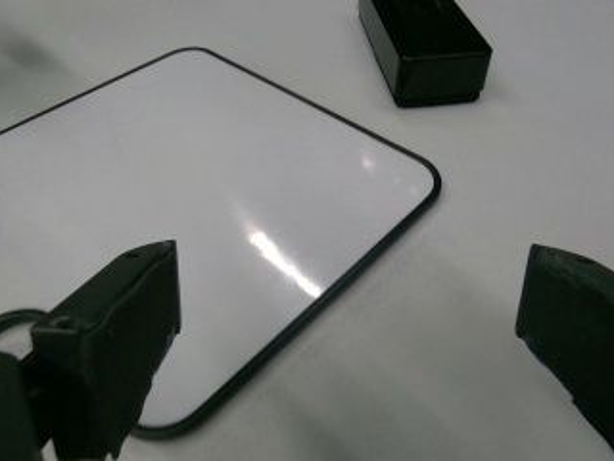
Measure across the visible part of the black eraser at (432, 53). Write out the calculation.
Physical span ≈ 6.3 cm
Edges: (377, 53), (490, 53)
Apparent span = 490 - 377 = 113 px
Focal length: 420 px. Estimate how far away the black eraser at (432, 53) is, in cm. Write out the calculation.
Distance from the camera = focal length × physical span / apparent span = 420 × 6.3 / 113 = 23.4 cm
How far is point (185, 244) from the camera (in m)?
0.173
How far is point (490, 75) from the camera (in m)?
0.246
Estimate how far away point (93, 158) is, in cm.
21.4
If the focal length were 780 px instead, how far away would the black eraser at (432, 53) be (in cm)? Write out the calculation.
Distance from the camera = focal length × physical span / apparent span = 780 × 6.3 / 113 = 43.5 cm
